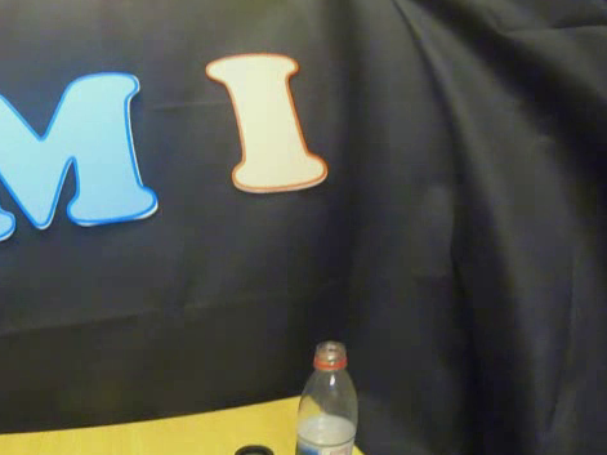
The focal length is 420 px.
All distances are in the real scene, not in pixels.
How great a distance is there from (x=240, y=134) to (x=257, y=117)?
0.156ft

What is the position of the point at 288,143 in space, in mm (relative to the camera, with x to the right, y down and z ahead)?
(-18, -162, 707)

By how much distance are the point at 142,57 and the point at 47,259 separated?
43.4 centimetres

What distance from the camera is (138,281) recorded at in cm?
59.9

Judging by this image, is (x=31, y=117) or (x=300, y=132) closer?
(x=31, y=117)

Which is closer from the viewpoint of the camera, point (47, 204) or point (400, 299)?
point (47, 204)

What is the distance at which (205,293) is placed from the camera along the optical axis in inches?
25.11

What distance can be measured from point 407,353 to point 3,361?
0.697 m

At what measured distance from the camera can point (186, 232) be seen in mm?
633

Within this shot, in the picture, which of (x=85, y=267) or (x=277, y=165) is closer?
(x=85, y=267)

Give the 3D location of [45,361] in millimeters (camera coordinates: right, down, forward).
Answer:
(-404, 235, 533)

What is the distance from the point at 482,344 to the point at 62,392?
718mm

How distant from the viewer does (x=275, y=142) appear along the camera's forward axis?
0.698 meters

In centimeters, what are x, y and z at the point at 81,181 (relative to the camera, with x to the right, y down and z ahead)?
(-33.1, -9.5, 57.9)

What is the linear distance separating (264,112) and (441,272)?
420 millimetres

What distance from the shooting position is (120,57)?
626mm

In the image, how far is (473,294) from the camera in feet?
2.183

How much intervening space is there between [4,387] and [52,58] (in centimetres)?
66.7

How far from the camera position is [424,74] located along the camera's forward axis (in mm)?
762

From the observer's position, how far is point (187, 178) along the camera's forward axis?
64.1cm

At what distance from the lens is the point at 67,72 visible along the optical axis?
58.8cm
